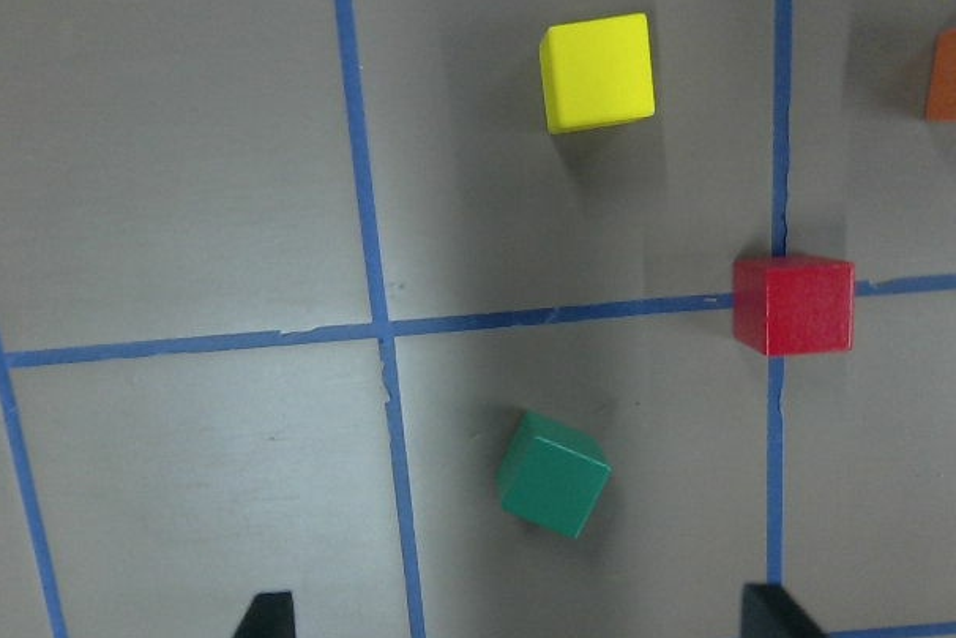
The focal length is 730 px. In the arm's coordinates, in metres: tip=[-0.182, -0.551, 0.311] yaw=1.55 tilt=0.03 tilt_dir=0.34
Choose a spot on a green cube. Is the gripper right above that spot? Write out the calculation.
Green cube: pixel (554, 472)
Where the gripper would land: (473, 365)
Offset right in the image ≈ 0.043 m
Offset up in the image ≈ -0.054 m
Image right, in the arm's axes = (cos(yaw), sin(yaw)) = (cos(1.55), sin(1.55)) = (0.021, 1.000)
Image up, in the arm's axes = (-sin(yaw), cos(yaw)) = (-1.000, 0.021)
Move = offset right · image right + offset up · image up = 0.043 · (0.021, 1.000) + (-0.054) · (-1.000, 0.021) = (0.055, 0.042) m
Target = tip + move = (-0.182, -0.551) + (0.055, 0.042) = (-0.127, -0.509) m
Distance to move = √(0.055² + 0.042²) = 0.069 m
Lined up (within 0.02 m)? 0.069 ≥ 0.02, so no
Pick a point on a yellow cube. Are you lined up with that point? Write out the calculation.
Yellow cube: pixel (597, 60)
Where the gripper would land: (473, 365)
Offset right in the image ≈ 0.063 m
Offset up in the image ≈ 0.165 m
Image right, in the arm's axes = (cos(yaw), sin(yaw)) = (cos(1.55), sin(1.55)) = (0.021, 1.000)
Image up, in the arm's axes = (-sin(yaw), cos(yaw)) = (-1.000, 0.021)
Move = offset right · image right + offset up · image up = 0.063 · (0.021, 1.000) + 0.165 · (-1.000, 0.021) = (-0.164, 0.066) m
Target = tip + move = (-0.182, -0.551) + (-0.164, 0.066) = (-0.346, -0.485) m
Distance to move = √((-0.164)² + 0.066²) = 0.177 m
Lined up (within 0.02 m)? 0.177 ≥ 0.02, so no
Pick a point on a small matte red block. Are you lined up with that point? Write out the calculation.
Small matte red block: pixel (792, 299)
Where the gripper would land: (473, 365)
Offset right in the image ≈ 0.172 m
Offset up in the image ≈ 0.043 m
Image right, in the arm's axes = (cos(yaw), sin(yaw)) = (cos(1.55), sin(1.55)) = (0.021, 1.000)
Image up, in the arm's axes = (-sin(yaw), cos(yaw)) = (-1.000, 0.021)
Move = offset right · image right + offset up · image up = 0.172 · (0.021, 1.000) + 0.043 · (-1.000, 0.021) = (-0.039, 0.173) m
Target = tip + move = (-0.182, -0.551) + (-0.039, 0.173) = (-0.221, -0.378) m
Distance to move = √((-0.039)² + 0.173²) = 0.177 m
Lined up (within 0.02 m)? 0.177 ≥ 0.02, so no
